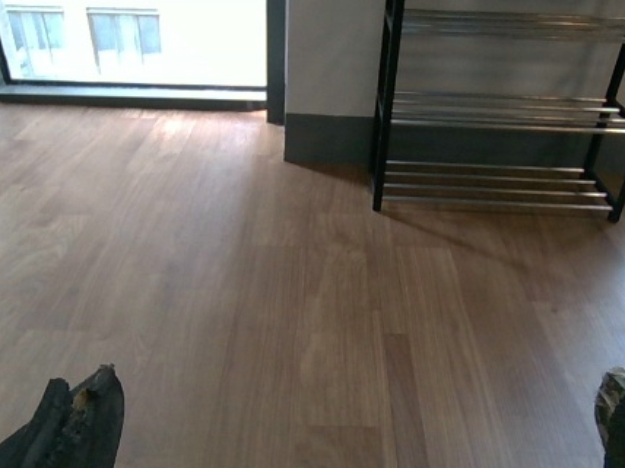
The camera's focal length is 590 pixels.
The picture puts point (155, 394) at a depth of 0.746m.
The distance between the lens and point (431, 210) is 1.209m.
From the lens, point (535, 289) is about 0.966m away.
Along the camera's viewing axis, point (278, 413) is 0.725m out.
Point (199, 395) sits 0.746m from the camera.
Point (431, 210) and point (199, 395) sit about 0.659m from each other.
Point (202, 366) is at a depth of 0.794m.
